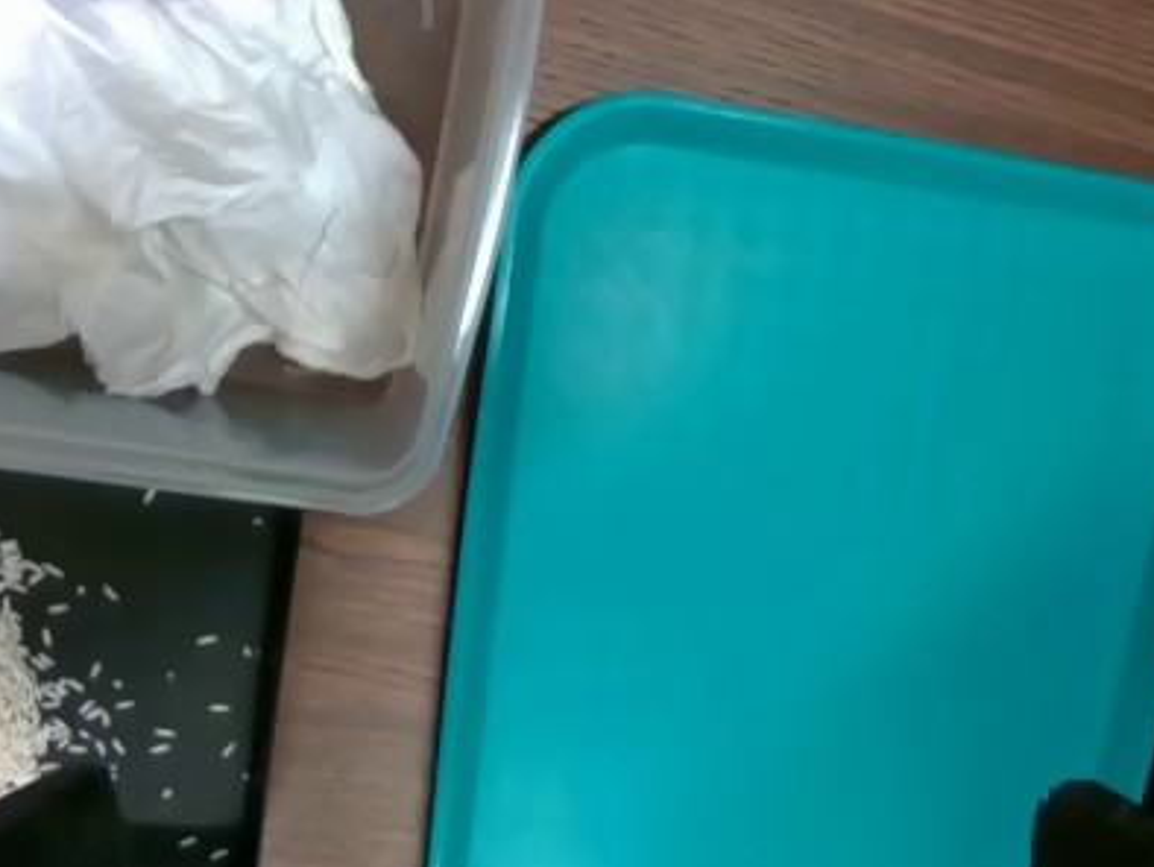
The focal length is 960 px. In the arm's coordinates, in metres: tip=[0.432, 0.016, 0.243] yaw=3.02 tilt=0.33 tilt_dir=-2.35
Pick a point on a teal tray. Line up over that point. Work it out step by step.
Teal tray: pixel (877, 350)
Spot straight below the gripper: (434, 442)
Offset right in the picture ≈ 0.163 m
Offset up in the picture ≈ 0.033 m
Picture right, in the arm's axes = (cos(yaw), sin(yaw)) = (cos(3.02), sin(3.02)) = (-0.993, 0.121)
Picture up, in the arm's axes = (-sin(yaw), cos(yaw)) = (-0.121, -0.993)
Move = offset right * picture right + offset up * picture up = 0.163 * (-0.993, 0.121) + 0.033 * (-0.121, -0.993) = (-0.166, -0.013) m
Target = tip + move = (0.432, 0.016) + (-0.166, -0.013) = (0.266, 0.003) m
Distance to move = sqrt((-0.166)^2 + (-0.013)^2) = 0.167 m
Lined up already (within 0.02 m)? 0.167 >= 0.02, so no
